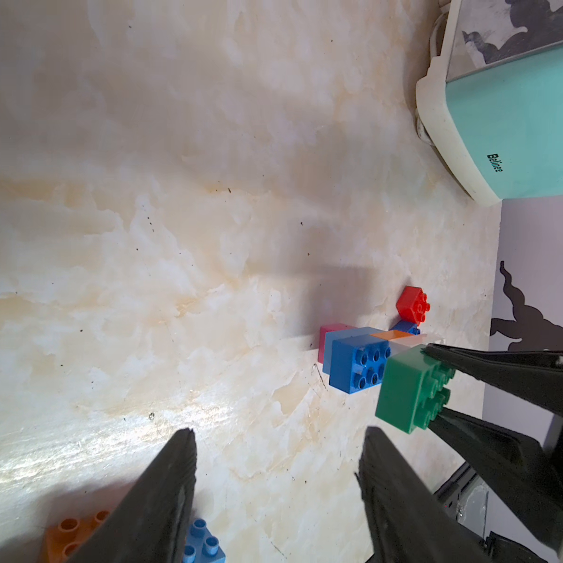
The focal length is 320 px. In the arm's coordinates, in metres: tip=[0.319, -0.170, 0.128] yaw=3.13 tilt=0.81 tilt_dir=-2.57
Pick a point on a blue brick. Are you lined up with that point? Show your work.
Blue brick: at (361, 354)
Going straight down, the gripper lands at: (143, 356)
Gap right in the picture ≈ 0.128 m
Gap up in the picture ≈ -0.013 m
Picture right, in the arm's axes = (cos(yaw), sin(yaw)) = (cos(3.13), sin(3.13)) = (-1.000, 0.012)
Picture up, in the arm's axes = (-sin(yaw), cos(yaw)) = (-0.012, -1.000)
Move = gap right * picture right + gap up * picture up = 0.128 * (-1.000, 0.012) + (-0.013) * (-0.012, -1.000) = (-0.128, 0.015) m
Target = tip + move = (0.319, -0.170) + (-0.128, 0.015) = (0.191, -0.155) m
Distance to move = sqrt((-0.128)^2 + 0.015^2) = 0.129 m
Lined up (within 0.02 m)? 0.129 >= 0.02, so no
